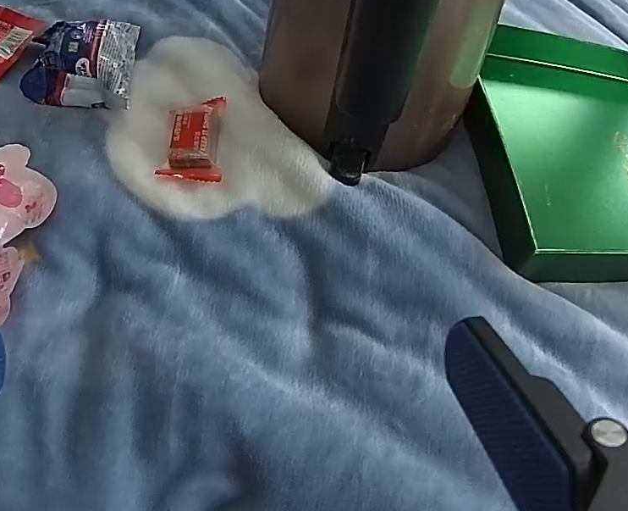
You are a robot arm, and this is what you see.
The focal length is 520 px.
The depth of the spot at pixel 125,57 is 302mm.
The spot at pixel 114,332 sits 231mm from the camera.
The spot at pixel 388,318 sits 263mm from the camera.
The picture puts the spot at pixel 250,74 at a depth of 340mm.
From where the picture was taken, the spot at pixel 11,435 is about 196mm away.
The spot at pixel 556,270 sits 280mm from the camera.
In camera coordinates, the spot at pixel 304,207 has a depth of 283mm.
